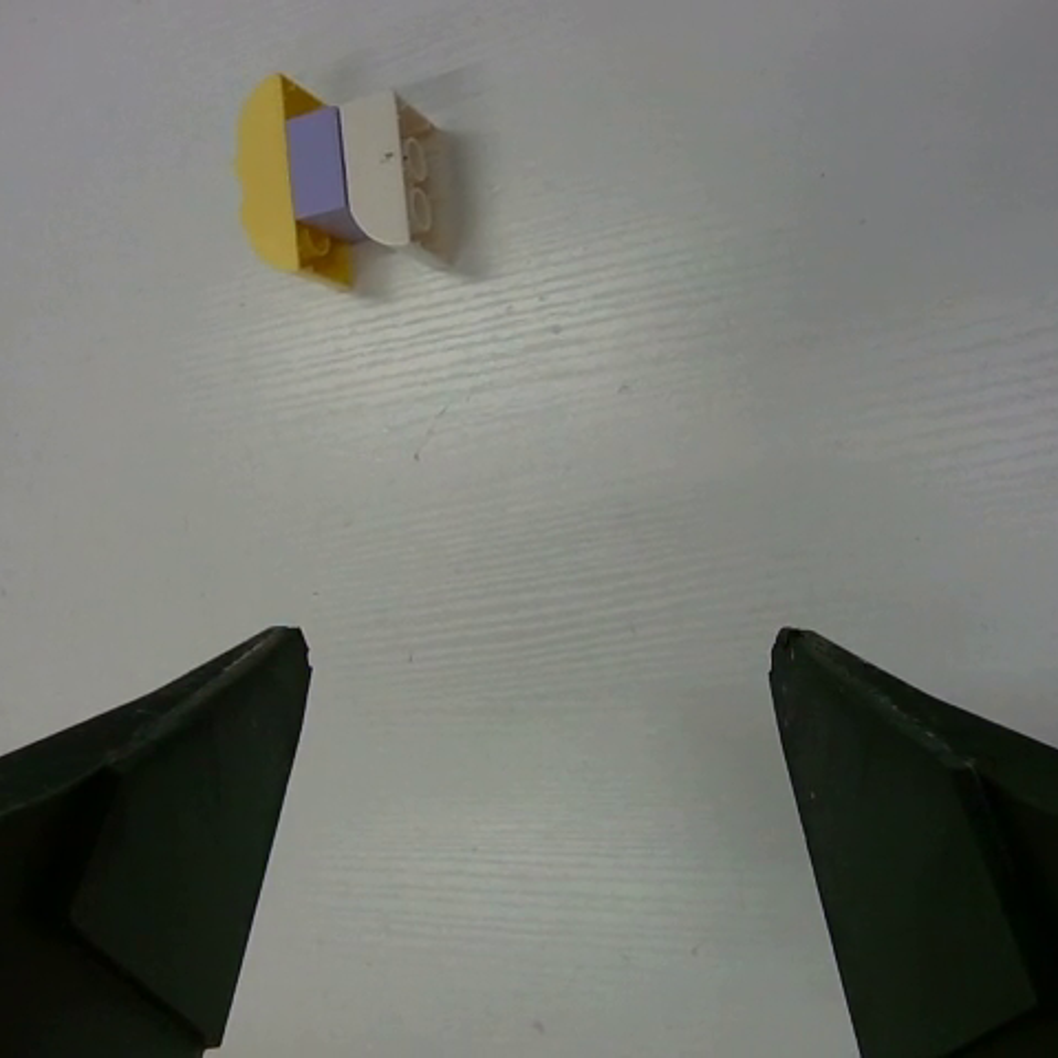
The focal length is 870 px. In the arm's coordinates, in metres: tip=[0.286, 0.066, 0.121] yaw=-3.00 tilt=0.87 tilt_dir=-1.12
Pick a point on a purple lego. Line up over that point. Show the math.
Purple lego: at (314, 133)
Going straight down, the gripper lands at: (677, 579)
Offset right in the picture ≈ -0.105 m
Offset up in the picture ≈ 0.137 m
Picture right, in the arm's axes = (cos(yaw), sin(yaw)) = (cos(-3.00), sin(-3.00)) = (-0.990, -0.141)
Picture up, in the arm's axes = (-sin(yaw), cos(yaw)) = (0.141, -0.990)
Move = offset right × picture right + offset up × picture up = -0.105 × (-0.990, -0.141) + 0.137 × (0.141, -0.990) = (0.123, -0.121) m
Goal = tip + move = (0.286, 0.066) + (0.123, -0.121) = (0.409, -0.055) m
Distance to move = √(0.123² + (-0.121)²) = 0.173 m
Lined up already (within 0.02 m)? 0.173 ≥ 0.02, so no
